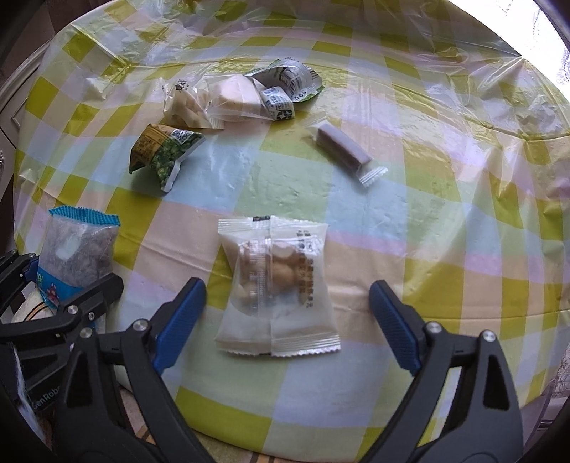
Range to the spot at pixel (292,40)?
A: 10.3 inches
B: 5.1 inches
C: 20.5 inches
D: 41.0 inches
A
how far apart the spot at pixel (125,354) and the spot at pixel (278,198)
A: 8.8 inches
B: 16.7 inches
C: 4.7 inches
C
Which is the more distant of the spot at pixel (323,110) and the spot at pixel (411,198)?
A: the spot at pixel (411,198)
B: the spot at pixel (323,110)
B
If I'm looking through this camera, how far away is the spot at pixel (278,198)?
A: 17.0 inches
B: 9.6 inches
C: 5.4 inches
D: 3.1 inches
C
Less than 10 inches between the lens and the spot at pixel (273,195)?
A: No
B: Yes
B
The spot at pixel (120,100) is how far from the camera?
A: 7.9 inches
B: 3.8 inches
A
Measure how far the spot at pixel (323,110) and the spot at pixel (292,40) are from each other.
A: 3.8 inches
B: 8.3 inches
B
